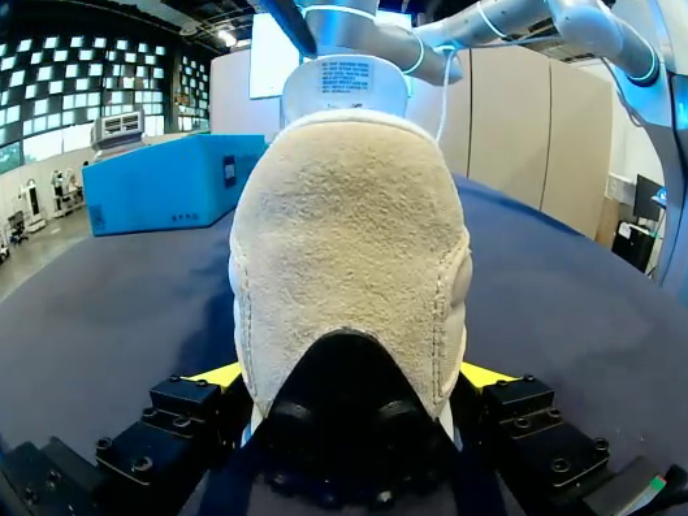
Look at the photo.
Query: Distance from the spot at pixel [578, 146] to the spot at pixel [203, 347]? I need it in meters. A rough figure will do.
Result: 2.92
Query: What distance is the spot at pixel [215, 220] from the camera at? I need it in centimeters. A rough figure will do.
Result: 40
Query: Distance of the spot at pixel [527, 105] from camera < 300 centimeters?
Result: yes
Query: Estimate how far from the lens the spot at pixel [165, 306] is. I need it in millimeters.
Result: 194
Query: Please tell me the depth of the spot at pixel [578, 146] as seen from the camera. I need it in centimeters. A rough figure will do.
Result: 168
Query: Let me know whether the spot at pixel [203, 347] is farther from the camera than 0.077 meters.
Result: yes
